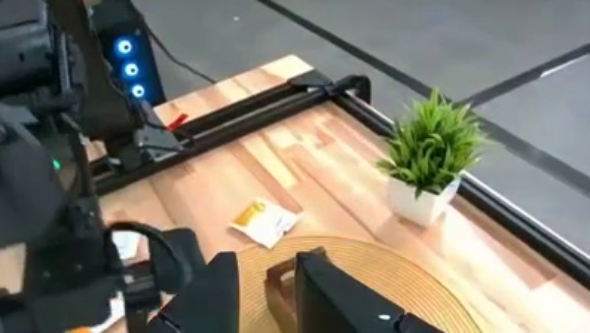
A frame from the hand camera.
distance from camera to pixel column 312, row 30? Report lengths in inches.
Maybe 119.2 in.
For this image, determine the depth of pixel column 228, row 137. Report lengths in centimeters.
That's 80.0 cm.
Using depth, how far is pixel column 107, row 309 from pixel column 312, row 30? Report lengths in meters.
It's about 2.897 m.
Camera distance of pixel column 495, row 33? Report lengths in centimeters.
That's 280.2 cm.
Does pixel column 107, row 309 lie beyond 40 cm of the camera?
nope
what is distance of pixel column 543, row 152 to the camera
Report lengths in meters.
It's roughly 2.046 m from the lens.
